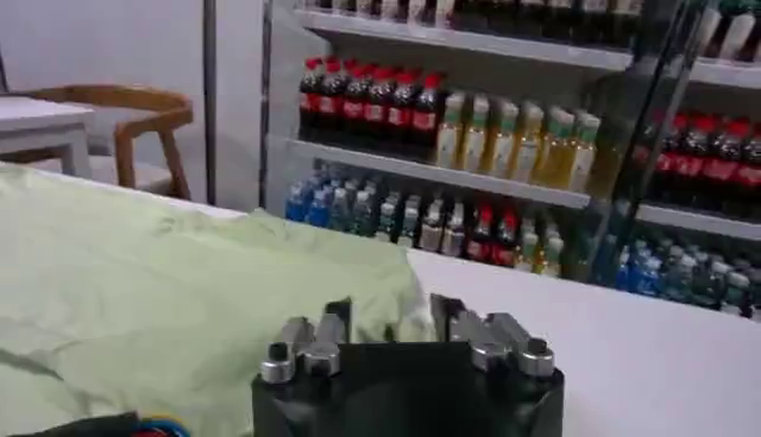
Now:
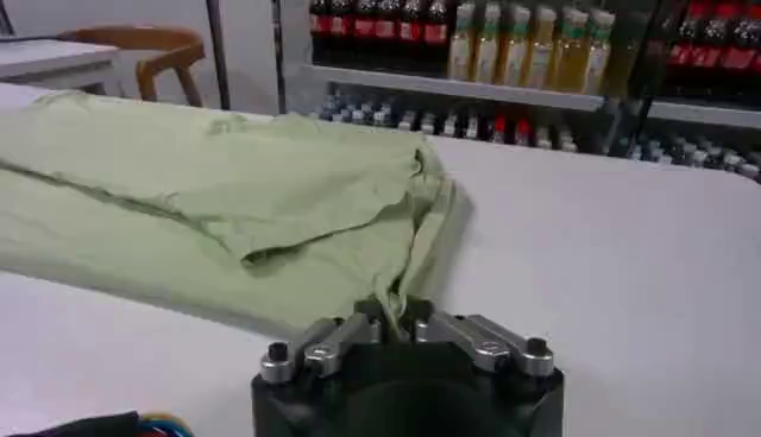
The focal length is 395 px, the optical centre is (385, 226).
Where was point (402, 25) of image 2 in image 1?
[391, 110]
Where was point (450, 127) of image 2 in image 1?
[434, 213]
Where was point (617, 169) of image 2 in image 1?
[618, 306]
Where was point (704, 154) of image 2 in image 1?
[692, 261]
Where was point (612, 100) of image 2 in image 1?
[599, 200]
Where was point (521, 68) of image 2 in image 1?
[508, 160]
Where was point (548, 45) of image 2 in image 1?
[535, 141]
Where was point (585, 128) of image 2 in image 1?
[572, 222]
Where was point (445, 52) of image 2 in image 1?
[432, 139]
